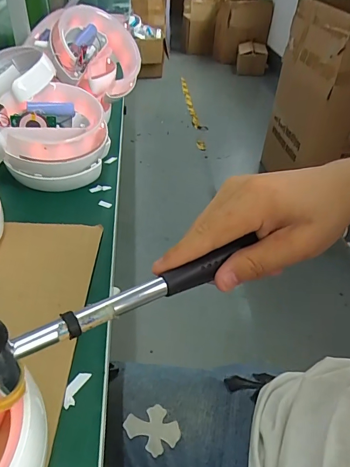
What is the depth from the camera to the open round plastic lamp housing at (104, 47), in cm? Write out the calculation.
Edges: (96, 7), (96, 96)
Actual size across the view ≈ 14.9 cm
Size in the image = 96 − 7 = 89 px
Focal length ≈ 370 px
Depth = focal length × actual size / size in the image = 370 × 14.9 / 89 = 61.9 cm
